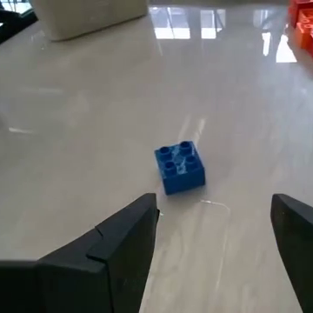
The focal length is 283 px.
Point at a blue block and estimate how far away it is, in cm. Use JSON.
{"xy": [180, 168], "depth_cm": 20.5}
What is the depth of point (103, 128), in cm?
27.9
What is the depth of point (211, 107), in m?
0.283
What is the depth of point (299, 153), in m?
0.228
